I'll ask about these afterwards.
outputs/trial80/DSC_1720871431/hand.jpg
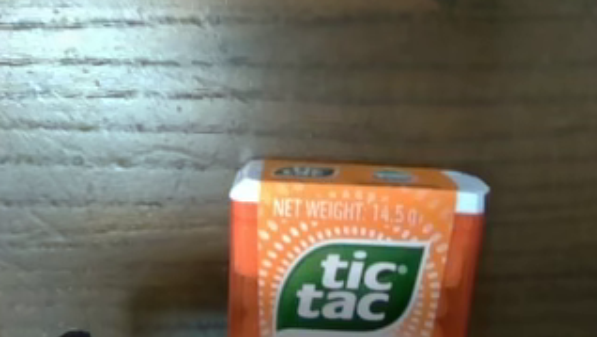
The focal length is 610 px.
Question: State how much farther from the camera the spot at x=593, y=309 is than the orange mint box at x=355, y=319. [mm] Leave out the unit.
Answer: 21

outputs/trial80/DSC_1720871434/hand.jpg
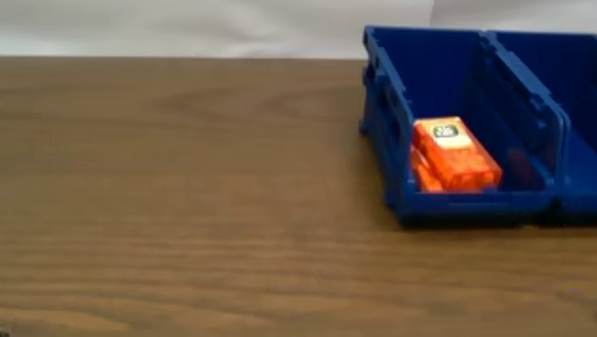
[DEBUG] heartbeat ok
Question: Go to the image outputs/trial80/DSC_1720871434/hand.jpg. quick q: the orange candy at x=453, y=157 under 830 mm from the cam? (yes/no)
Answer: Yes

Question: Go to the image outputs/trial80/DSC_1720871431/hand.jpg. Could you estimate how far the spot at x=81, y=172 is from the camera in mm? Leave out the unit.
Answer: 103

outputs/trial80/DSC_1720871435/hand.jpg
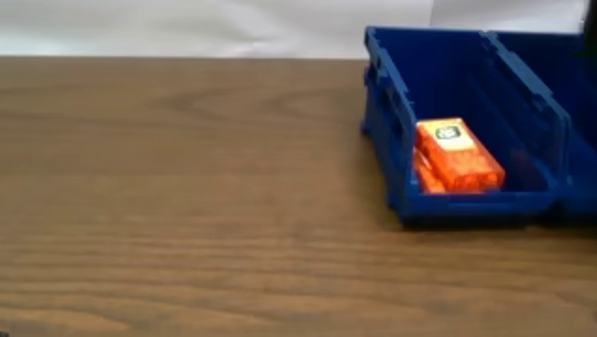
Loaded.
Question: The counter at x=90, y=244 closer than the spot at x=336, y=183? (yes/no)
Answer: Yes

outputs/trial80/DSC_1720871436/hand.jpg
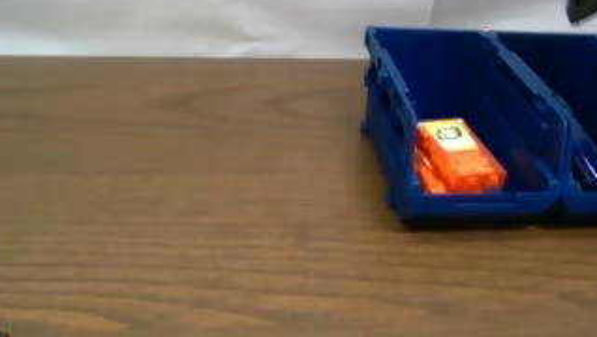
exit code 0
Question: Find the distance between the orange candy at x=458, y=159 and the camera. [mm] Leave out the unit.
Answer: 391

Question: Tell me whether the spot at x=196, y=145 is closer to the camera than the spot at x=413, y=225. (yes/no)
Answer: No

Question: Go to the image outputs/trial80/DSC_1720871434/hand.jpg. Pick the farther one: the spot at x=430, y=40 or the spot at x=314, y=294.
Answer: spot at x=430, y=40

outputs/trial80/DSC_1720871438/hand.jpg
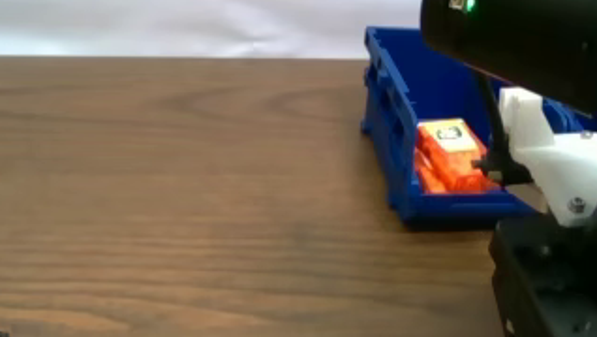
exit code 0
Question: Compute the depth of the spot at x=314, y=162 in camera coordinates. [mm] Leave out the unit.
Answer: 464

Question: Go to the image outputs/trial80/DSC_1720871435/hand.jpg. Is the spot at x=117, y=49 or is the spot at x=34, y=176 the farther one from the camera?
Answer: spot at x=117, y=49

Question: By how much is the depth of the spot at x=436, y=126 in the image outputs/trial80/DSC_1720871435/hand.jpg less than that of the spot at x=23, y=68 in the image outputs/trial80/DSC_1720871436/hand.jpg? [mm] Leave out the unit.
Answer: 161

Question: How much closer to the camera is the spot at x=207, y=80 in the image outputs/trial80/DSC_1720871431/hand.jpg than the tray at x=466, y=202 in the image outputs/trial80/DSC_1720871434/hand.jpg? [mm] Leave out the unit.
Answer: 281

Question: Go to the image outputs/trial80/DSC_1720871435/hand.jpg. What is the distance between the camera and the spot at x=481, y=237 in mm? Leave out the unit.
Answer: 398

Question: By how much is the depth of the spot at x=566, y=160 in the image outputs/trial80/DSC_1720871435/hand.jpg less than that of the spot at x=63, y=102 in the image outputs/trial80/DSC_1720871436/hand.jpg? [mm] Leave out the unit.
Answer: 149

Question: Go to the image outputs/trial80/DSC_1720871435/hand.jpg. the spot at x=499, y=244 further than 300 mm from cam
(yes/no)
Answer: Yes

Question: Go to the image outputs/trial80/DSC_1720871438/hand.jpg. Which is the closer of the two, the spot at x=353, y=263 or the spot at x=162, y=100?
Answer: spot at x=353, y=263

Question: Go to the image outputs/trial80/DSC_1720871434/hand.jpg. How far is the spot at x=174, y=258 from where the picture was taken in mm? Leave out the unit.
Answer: 368

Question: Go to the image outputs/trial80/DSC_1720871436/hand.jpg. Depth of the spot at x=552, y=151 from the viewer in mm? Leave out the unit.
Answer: 378

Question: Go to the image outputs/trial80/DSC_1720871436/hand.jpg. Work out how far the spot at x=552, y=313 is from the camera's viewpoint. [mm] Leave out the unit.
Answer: 345

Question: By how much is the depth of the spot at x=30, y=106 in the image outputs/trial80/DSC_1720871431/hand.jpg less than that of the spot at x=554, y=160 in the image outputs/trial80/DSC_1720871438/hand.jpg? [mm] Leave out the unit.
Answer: 143

